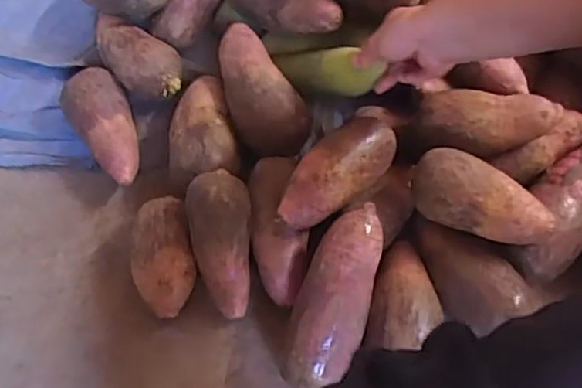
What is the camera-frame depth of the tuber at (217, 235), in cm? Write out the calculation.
Edge pixels: (212, 171), (237, 319)
Physical size across the view ≈ 15.2 cm
Size in pixels = √((237 − 212)² + (319 − 171)²) = 150 px
Focal length ≈ 610 px
Depth = focal length × physical size / size in pixels = 610 × 15.2 / 150 = 61.8 cm
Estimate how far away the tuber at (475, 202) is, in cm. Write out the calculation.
Edge pixels: (413, 172), (556, 225)
Physical size across the view ≈ 15.2 cm
Size in pixels = √((556 − 413)² + (225 − 172)²) = 153 px
Depth = focal length × physical size / size in pixels = 610 × 15.2 / 153 = 60.6 cm
